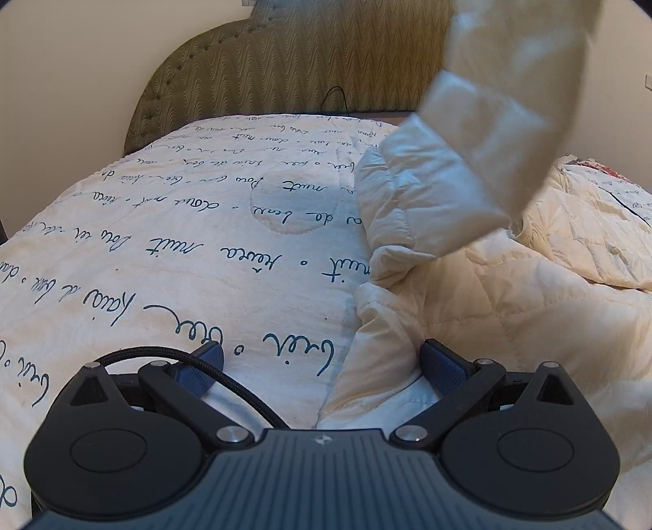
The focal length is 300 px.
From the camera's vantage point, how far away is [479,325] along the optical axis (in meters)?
0.14

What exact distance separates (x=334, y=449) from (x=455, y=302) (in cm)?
11.8

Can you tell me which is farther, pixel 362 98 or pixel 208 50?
pixel 362 98

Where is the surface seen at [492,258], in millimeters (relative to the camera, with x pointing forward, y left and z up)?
(162, -102, 8)

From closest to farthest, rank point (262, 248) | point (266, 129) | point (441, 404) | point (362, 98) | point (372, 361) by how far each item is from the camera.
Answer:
point (441, 404) → point (372, 361) → point (262, 248) → point (266, 129) → point (362, 98)

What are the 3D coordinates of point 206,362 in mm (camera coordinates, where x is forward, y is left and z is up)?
(108, 45, -35)

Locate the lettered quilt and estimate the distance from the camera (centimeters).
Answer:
(163,245), 20.3 centimeters

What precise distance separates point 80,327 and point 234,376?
10.2 cm

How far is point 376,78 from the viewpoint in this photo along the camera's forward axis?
3.196 feet

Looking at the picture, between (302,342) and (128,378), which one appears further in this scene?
(302,342)

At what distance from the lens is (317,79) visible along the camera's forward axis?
0.85 m

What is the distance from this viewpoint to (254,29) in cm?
64.7

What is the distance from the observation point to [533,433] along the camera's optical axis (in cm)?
5.0

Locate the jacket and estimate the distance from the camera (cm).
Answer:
(509, 294), 14.9 cm

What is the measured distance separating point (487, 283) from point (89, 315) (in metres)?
0.23

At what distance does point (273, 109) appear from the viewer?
823 millimetres

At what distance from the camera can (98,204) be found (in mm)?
249

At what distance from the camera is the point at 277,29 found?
682mm

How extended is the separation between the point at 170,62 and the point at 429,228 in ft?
2.65
